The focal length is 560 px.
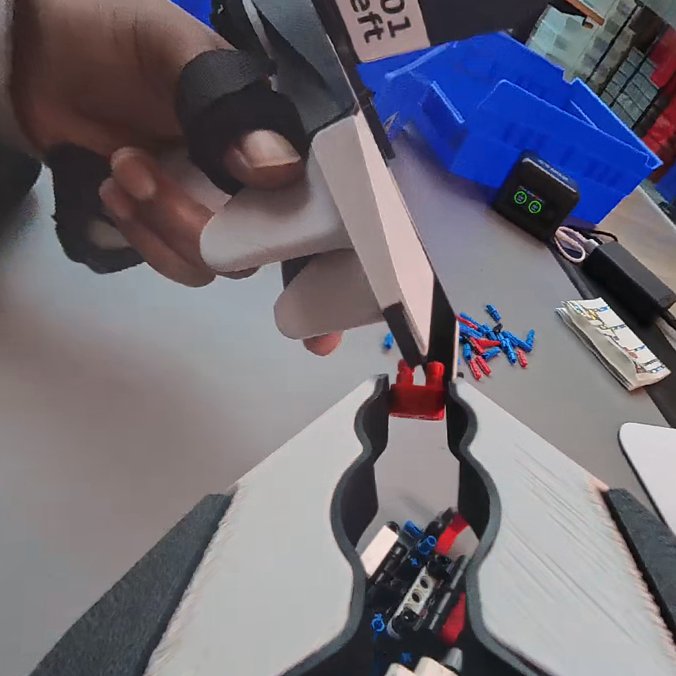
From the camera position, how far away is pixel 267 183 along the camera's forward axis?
0.568 feet

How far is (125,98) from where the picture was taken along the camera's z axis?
220 millimetres

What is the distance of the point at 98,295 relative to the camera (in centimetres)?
29.3

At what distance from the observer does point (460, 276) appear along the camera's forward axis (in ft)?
1.534

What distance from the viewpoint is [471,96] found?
30.86 inches

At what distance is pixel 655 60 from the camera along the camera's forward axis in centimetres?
483.9
